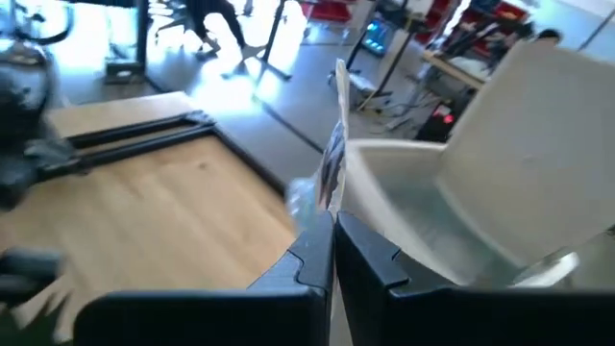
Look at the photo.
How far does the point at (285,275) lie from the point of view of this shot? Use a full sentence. Along the camera's viewing axis, the point at (285,275) is 0.06m out.
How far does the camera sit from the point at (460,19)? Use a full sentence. From the viewpoint of this photo, the point at (460,19) is 3.06m away.
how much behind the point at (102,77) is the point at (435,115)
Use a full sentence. Subtracting the depth of the point at (102,77) from that of the point at (435,115) gives 0.95m.
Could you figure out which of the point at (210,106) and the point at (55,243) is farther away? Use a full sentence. Between the point at (210,106) and the point at (55,243), the one lying at greater depth is the point at (210,106).
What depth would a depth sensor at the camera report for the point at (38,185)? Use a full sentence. The depth of the point at (38,185) is 0.49m.
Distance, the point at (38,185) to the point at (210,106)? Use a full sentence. Measured point to point, the point at (38,185) and the point at (210,106) are 1.98m apart.
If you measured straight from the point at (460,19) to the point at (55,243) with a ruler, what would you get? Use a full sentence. The straight-line distance between the point at (460,19) and the point at (55,243) is 3.61m.
